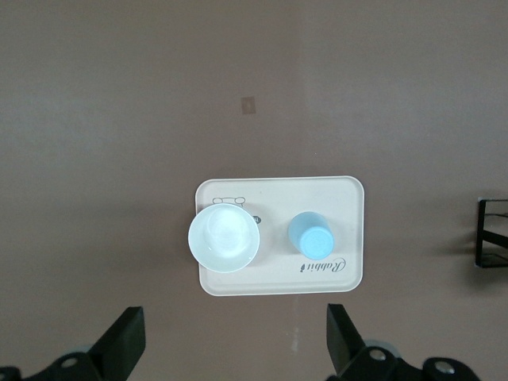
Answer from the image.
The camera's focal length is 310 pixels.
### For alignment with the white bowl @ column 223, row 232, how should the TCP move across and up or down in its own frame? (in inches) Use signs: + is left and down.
2.0, 1.6

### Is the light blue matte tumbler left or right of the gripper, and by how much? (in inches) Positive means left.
-3.8

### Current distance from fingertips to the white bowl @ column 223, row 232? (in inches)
15.4

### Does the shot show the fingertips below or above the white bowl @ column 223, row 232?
below

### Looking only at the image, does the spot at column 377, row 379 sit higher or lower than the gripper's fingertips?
lower

